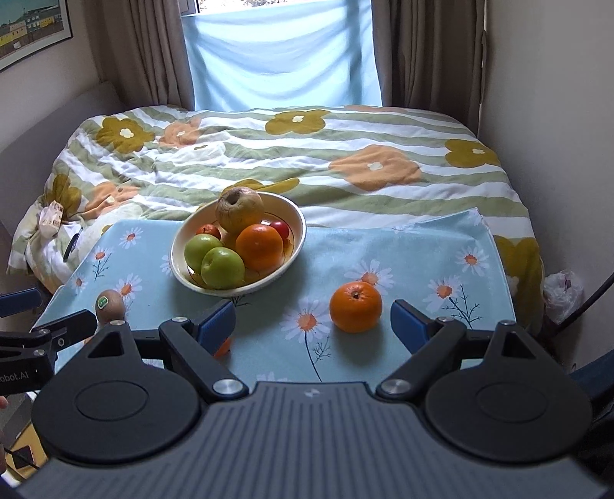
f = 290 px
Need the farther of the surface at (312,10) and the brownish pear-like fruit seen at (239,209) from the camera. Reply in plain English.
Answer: Comparing the surface at (312,10) with the brownish pear-like fruit seen at (239,209), the object at greater depth is the surface at (312,10).
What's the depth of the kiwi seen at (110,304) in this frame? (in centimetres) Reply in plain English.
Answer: In camera coordinates, the kiwi seen at (110,304) has a depth of 31 centimetres.
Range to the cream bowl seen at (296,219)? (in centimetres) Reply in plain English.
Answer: The cream bowl seen at (296,219) is at a depth of 41 centimetres.
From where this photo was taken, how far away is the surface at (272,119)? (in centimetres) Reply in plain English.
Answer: Along the camera's viewing axis, the surface at (272,119) is 117 centimetres out.
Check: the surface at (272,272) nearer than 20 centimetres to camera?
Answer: No.
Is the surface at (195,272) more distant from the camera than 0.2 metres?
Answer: Yes.
